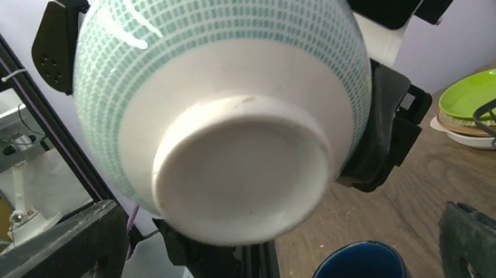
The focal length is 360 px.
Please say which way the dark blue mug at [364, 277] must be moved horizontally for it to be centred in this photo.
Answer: left
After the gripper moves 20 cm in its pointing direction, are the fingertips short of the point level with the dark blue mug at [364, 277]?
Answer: no
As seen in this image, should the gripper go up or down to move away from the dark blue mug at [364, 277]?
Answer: up
